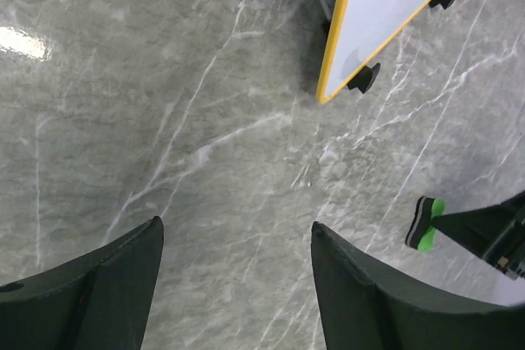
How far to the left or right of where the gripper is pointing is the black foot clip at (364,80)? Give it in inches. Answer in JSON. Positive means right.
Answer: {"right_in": 4.3}
